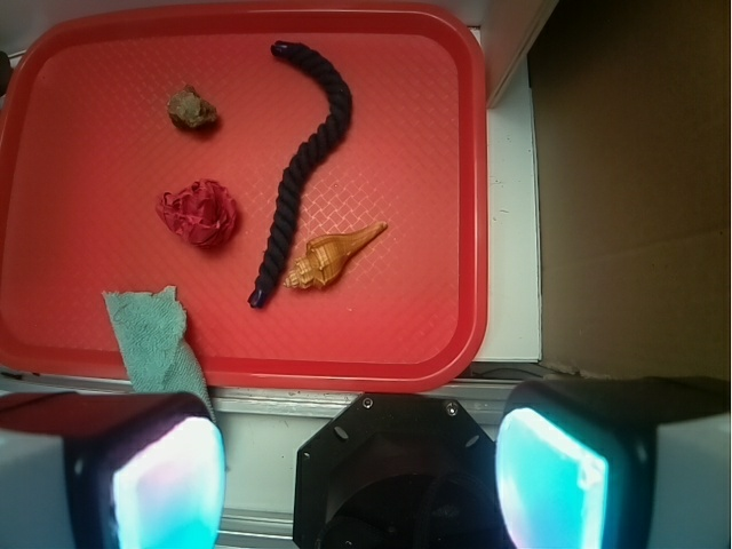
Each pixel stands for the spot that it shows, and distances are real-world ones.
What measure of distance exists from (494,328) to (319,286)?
137 mm

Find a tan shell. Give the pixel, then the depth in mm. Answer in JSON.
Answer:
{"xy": [327, 260], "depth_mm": 263}

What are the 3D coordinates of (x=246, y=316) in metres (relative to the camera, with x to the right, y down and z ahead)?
(-0.077, 0.028, 0.288)

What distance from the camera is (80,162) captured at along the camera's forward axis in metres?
0.302

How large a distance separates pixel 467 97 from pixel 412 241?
4.82 inches

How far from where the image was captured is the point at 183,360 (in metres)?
0.271

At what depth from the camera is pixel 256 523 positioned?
0.907 feet

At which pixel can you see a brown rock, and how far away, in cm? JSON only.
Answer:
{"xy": [190, 106], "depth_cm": 27.4}

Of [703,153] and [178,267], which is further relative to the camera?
[178,267]

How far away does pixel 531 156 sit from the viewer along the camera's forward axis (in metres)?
0.299

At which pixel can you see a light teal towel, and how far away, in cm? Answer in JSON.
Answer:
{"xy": [156, 339], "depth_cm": 27.6}

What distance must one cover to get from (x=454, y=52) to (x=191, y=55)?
221mm

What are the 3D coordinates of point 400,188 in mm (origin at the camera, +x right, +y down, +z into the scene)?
(41, -72, 295)

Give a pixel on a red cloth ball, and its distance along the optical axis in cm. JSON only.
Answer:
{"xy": [199, 214], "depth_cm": 26.1}

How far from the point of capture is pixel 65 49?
0.312 meters

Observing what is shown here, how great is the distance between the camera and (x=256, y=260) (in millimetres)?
291

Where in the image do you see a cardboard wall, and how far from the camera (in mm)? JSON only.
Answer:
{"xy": [635, 183], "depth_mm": 183}

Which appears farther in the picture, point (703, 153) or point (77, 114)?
point (77, 114)

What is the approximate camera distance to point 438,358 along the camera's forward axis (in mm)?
280

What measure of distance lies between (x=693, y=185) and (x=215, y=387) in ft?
1.015

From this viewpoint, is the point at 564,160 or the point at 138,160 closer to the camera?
the point at 564,160

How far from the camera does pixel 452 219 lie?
0.292 metres

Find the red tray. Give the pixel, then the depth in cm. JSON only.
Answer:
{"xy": [423, 137], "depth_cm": 29.8}
